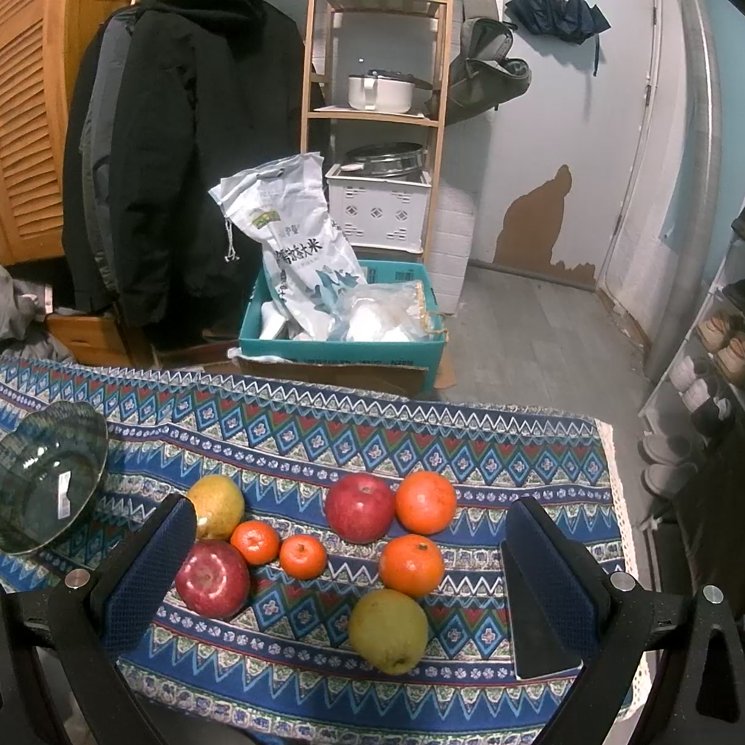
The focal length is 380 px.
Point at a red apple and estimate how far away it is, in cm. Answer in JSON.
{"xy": [361, 500], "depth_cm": 34.5}
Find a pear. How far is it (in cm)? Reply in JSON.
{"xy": [389, 624], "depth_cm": 25.9}
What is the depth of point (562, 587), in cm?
6.9
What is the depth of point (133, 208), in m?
0.530
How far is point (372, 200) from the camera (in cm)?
72.4
